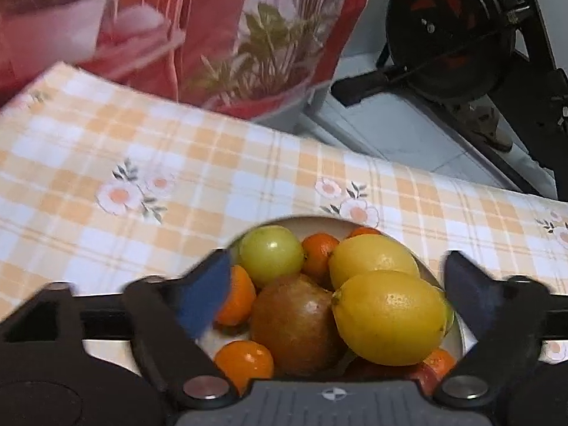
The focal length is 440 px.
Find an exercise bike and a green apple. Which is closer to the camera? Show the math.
Exercise bike: pixel (522, 50), depth ≈ 125.7 cm
Green apple: pixel (272, 256), depth ≈ 28.7 cm
Depths: 28.7 < 125.7
Closer: green apple
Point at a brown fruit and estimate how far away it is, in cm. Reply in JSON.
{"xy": [295, 326], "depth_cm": 23.9}
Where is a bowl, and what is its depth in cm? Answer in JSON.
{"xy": [454, 338], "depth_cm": 30.6}
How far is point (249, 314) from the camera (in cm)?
26.6
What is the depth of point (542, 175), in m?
1.425
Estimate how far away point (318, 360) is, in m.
0.240
